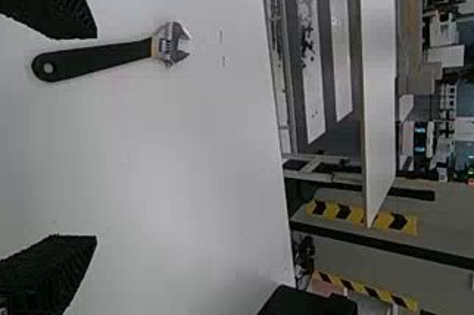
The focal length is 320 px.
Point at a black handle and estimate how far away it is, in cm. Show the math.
Pixel: (62, 65)
Edge pixels: (91, 48), (94, 71)
Span in the image = √((94 - 91)² + (71 - 48)²) = 23 px
Actual span ≈ 2.2 cm
Distance = focal length × actual span / span in the image = 320 × 2.2 / 23 = 30.6 cm
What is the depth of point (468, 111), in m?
10.521
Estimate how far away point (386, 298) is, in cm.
237.8
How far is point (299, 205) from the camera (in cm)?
247.6
